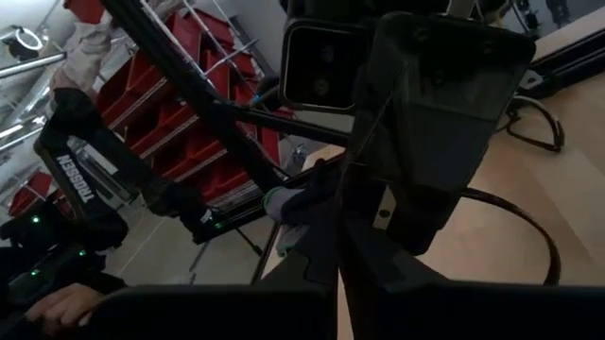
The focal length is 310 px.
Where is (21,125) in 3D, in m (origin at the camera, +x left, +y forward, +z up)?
(3.549, 3.776, 0.555)

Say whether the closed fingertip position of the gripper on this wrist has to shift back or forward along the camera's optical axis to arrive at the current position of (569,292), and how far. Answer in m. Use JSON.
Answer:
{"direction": "back", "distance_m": 0.074}

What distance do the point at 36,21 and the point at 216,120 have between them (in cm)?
436.8

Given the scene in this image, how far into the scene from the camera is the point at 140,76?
2.13 m

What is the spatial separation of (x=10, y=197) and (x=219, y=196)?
3.31 meters

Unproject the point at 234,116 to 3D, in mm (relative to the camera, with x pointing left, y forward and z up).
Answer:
(121, 524, 91)

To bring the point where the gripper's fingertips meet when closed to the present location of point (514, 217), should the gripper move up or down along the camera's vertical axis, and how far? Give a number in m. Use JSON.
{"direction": "down", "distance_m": 0.028}

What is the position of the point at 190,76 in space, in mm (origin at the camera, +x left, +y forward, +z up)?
(193, 511, 157)

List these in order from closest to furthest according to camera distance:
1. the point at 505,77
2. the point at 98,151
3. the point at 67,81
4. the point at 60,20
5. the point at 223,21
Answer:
the point at 505,77, the point at 98,151, the point at 67,81, the point at 223,21, the point at 60,20

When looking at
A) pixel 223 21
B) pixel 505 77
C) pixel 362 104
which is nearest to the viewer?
pixel 505 77

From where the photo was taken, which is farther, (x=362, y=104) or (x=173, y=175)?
(x=173, y=175)

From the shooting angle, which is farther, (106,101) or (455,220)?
(106,101)

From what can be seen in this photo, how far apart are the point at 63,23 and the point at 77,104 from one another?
404.9 cm

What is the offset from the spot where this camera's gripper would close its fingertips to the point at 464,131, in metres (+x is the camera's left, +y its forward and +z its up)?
(-0.051, 0.010, 0.033)

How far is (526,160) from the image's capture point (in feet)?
1.12

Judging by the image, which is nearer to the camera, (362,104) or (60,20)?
(362,104)

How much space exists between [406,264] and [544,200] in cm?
30.4

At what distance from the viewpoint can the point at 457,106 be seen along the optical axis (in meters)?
0.12

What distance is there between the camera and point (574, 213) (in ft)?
0.86

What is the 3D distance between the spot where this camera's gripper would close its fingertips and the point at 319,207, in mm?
354

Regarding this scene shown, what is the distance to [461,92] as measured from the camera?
0.13 metres

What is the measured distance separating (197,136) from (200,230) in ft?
6.19

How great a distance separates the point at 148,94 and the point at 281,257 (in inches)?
85.37

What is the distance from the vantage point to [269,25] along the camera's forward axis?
11.185 feet

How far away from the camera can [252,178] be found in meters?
0.58

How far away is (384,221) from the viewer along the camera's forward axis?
7.78 inches

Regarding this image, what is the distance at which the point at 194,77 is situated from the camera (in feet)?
1.69
